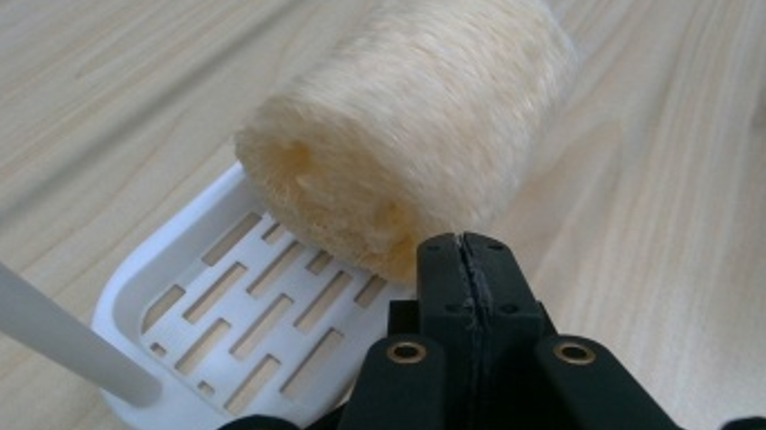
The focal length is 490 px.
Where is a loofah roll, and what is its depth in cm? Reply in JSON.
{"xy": [410, 119], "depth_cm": 10.2}
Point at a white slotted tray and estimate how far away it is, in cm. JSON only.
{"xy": [184, 354], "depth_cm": 13.1}
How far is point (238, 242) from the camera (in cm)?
14.9
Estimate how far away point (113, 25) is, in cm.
20.4
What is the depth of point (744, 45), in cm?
22.3
